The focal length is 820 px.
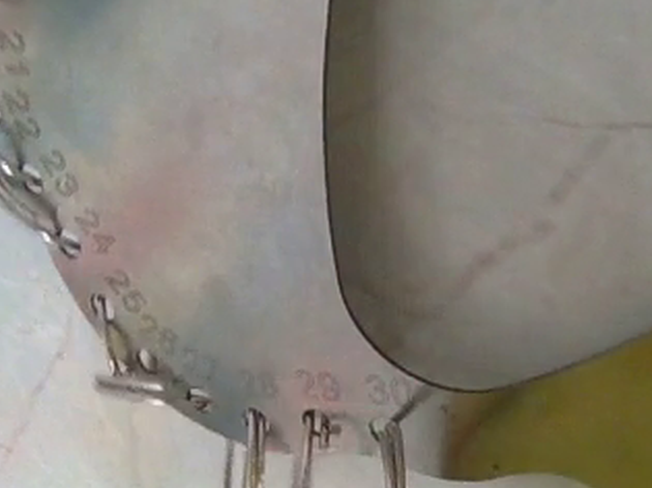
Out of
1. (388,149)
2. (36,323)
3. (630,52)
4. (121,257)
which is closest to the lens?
(630,52)

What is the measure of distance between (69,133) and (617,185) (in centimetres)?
7.1

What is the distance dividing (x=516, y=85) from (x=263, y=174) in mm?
33

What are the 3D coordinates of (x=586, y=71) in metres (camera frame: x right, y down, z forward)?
(0.024, -0.016, 0.075)

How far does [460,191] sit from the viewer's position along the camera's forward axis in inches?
3.50

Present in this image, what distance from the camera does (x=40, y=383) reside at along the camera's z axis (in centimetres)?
17.2

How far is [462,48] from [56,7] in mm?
53

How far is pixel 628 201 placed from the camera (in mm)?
77

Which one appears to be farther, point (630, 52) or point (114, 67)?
point (114, 67)

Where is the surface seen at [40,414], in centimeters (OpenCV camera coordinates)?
(-6.1, 3.7, 17.8)

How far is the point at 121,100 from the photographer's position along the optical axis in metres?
0.10

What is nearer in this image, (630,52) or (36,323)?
(630,52)

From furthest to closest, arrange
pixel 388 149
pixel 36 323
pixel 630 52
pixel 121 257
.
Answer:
pixel 36 323
pixel 121 257
pixel 388 149
pixel 630 52

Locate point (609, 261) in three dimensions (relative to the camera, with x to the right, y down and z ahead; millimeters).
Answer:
(29, 2, 80)

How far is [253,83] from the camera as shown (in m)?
0.09

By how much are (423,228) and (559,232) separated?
0.02 m

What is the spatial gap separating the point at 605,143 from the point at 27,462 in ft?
0.53

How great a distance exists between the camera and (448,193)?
3.54 inches

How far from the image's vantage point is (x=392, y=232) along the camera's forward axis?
97 millimetres

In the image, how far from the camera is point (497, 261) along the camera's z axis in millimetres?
89

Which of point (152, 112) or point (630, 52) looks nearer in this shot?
point (630, 52)

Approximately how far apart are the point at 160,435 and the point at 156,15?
8.1 centimetres

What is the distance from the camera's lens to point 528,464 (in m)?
0.10
